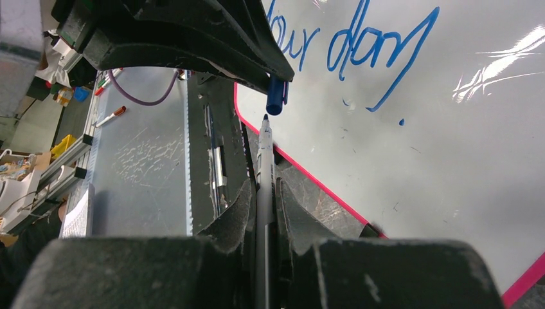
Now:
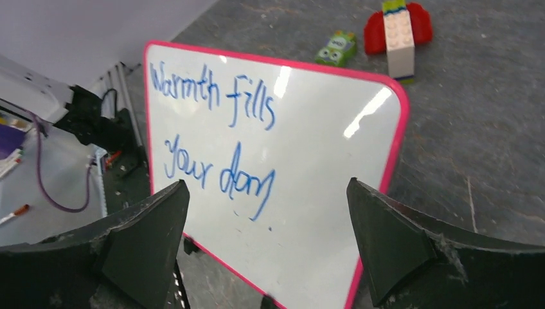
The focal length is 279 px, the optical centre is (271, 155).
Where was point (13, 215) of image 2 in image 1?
[113, 115]
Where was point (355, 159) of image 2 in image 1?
out of view
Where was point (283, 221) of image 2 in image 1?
[433, 107]
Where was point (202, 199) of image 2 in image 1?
[295, 89]
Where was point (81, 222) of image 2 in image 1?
[165, 125]
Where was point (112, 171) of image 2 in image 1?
[197, 75]
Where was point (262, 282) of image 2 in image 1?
[367, 208]
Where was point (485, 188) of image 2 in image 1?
out of view
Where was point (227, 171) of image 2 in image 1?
[343, 34]
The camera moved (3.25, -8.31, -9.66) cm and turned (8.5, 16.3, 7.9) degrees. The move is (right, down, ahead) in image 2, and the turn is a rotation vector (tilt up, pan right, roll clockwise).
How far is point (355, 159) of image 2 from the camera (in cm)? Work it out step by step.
Same point in image 1: out of view, so can't triangulate
Estimated depth ≈ 23.1 cm
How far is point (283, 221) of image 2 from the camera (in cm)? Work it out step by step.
Same point in image 1: (433, 107)
Lens distortion: small
With the camera's turn undone = (433, 107) rotated by (-8.5, -16.3, -7.9) degrees = (334, 138)
Disparity in y = 138 − 221 = -83 px
Pixels from centre = 138 − 155 = -17 px
Depth = (focal length × move down − pixels from centre × move ahead) ÷ disparity = (279 × (-8.31) − (-17) × (-9.66)) ÷ (-83) = (-2318.49 − 164.22) ÷ (-83) = -2482.71 ÷ (-83) = 29.9 cm
